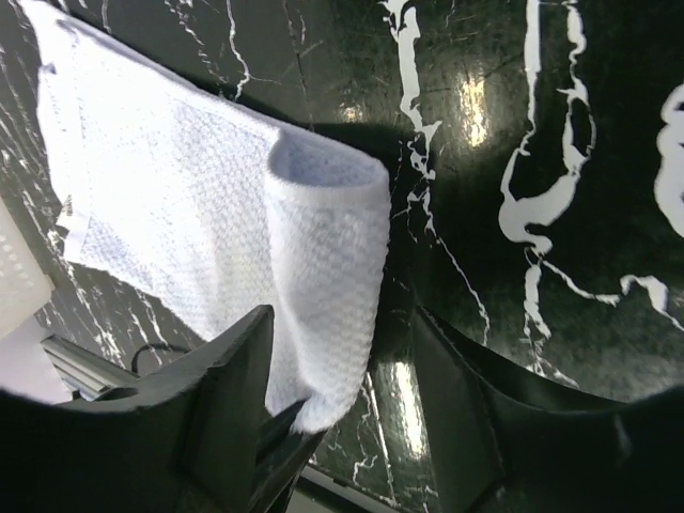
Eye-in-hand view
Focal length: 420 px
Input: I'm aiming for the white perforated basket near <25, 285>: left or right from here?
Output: left
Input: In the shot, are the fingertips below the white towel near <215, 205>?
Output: yes
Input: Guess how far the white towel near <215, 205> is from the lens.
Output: 19.1 centimeters
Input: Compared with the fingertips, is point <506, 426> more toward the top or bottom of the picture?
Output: bottom
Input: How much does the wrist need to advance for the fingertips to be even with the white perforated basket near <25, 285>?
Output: 17.5 centimeters
